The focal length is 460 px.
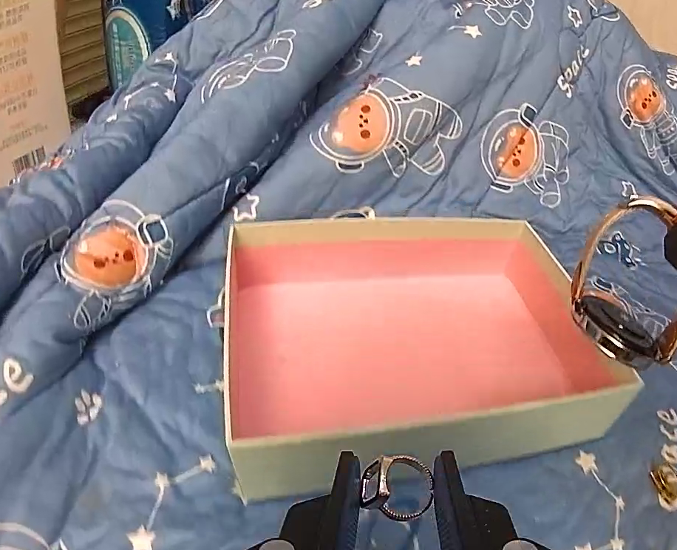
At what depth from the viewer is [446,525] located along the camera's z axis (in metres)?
0.085

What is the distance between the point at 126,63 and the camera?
0.468m

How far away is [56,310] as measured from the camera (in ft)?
0.700

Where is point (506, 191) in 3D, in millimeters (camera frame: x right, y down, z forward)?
(144, -76, 375)

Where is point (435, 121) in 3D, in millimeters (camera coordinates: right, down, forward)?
(71, -120, 332)

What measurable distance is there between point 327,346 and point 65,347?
151 mm

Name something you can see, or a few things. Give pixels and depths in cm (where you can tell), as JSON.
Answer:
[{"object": "box", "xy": [433, 443]}, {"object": "small silver ring", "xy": [397, 488]}, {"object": "watch", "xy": [633, 284], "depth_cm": 33.6}, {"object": "blue space-bear blanket", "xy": [26, 462], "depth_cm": 16.5}]

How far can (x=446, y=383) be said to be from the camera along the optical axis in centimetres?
24.5

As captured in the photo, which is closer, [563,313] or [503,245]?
[563,313]

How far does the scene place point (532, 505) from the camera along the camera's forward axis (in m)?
0.183

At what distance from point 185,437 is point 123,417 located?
0.121 ft

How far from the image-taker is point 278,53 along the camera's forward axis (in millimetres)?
311

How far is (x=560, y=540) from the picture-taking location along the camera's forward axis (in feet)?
0.549

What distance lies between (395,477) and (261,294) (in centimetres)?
14.9

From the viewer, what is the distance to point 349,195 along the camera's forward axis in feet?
1.118

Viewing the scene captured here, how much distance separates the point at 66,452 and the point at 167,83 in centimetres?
29.8

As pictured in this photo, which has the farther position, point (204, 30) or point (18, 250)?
point (204, 30)

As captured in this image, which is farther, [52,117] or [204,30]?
[52,117]
